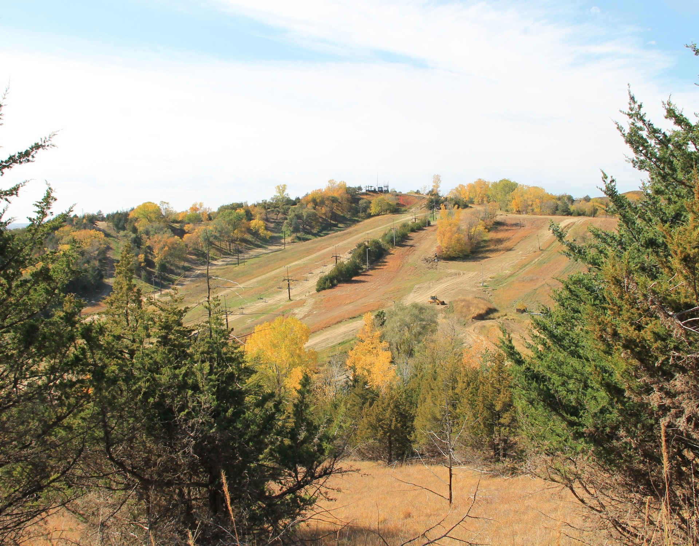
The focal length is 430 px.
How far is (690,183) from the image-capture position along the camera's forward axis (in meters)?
8.96

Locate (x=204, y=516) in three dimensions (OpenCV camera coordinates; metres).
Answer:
(-2.49, 4.19, 7.38)

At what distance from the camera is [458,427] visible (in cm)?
2062

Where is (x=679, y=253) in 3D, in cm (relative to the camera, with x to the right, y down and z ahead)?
(466, -28, 606)

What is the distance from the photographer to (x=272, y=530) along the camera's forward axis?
652 cm

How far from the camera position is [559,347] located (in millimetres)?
14484

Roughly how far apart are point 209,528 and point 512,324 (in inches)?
1938

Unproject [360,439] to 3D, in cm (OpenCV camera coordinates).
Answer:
(63, 951, 2444)

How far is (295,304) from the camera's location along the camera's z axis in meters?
68.4

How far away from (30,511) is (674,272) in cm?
1027

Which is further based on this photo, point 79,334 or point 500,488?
point 500,488

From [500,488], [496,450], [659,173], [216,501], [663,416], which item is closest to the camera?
[663,416]

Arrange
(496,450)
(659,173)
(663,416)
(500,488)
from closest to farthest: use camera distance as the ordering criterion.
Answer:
(663,416) → (659,173) → (500,488) → (496,450)

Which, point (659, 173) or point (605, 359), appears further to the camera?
point (659, 173)

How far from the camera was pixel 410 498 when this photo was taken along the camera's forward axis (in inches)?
643

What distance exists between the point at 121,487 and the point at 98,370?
223 centimetres

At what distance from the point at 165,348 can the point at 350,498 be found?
11.8 metres

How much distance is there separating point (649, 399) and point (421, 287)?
6404 cm

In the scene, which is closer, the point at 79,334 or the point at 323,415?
the point at 79,334

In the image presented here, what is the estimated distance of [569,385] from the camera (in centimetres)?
1253

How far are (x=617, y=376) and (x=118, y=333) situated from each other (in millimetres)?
9949

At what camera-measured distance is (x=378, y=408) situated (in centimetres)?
2447

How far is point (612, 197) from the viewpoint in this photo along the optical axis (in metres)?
12.3
